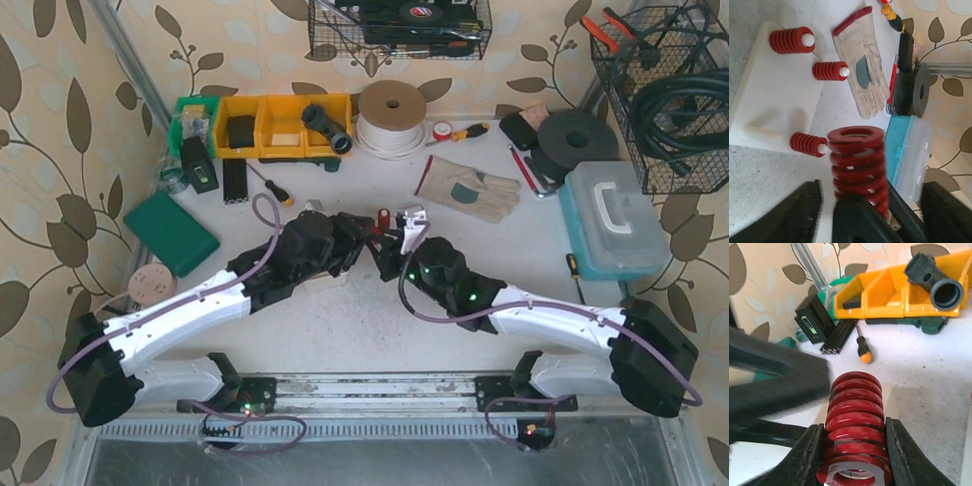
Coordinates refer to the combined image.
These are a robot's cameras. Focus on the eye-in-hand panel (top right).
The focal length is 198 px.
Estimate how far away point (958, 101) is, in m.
0.767
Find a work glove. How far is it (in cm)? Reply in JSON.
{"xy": [864, 66], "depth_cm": 46.1}
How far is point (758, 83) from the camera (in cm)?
24.5
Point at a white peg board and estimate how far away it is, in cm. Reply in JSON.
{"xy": [772, 90], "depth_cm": 26.3}
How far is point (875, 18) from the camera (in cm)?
48.9
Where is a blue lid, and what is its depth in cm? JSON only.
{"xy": [896, 135], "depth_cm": 63.6}
